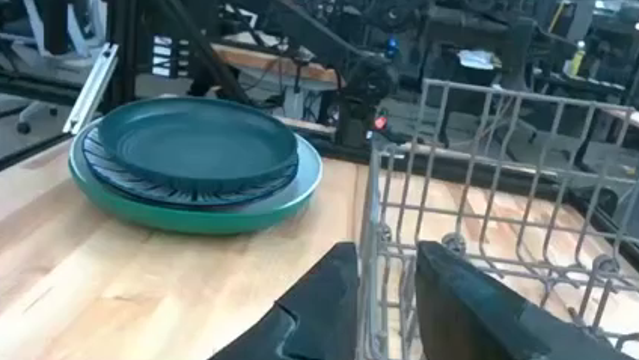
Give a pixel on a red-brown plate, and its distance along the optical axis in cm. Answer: This photo doesn't show any red-brown plate.
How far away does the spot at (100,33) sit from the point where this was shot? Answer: 76.7 centimeters
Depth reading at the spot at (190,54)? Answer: 80.8 centimeters
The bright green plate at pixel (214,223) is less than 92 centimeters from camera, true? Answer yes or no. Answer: Yes
